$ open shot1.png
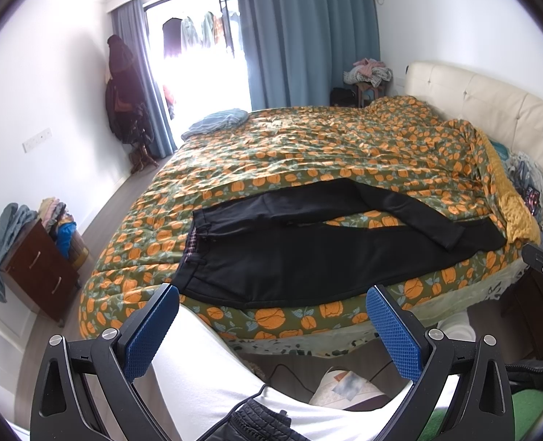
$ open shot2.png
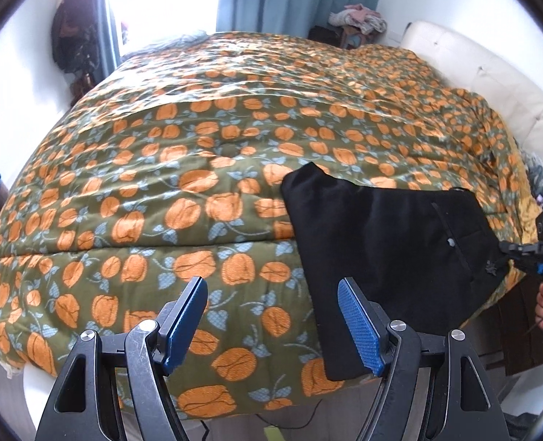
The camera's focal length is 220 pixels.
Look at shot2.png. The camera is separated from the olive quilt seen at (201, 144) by 0.364 m.
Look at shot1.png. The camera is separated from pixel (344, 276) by 0.445 m.
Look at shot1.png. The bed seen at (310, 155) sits 0.983 m from the camera.
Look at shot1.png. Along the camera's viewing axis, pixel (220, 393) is 0.220 m out.
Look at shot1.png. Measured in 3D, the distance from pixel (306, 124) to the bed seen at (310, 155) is 0.484 m.
